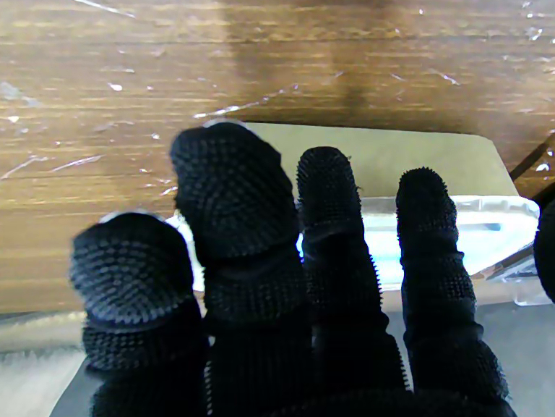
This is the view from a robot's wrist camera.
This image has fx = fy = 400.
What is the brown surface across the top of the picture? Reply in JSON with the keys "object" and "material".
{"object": "tabletop", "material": "wood"}
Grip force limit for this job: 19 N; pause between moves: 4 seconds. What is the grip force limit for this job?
The grip force limit is 19 N.
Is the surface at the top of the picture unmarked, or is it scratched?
It is scratched, with pale marks and chips showing in several places.
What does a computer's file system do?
It organizes how files are stored, named and found on a storage device.
Tell me the distance between the camera and the point at <485, 228>. Answer in mm. Digits only.
139
Give me the range from the camera to the surface at <195, 197>. Answer in mm. Digits only.
61
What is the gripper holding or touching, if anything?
Its fingers are in front of a pale object with a clear plastic-looking edge, but the view doesn't show whether they are touching it.
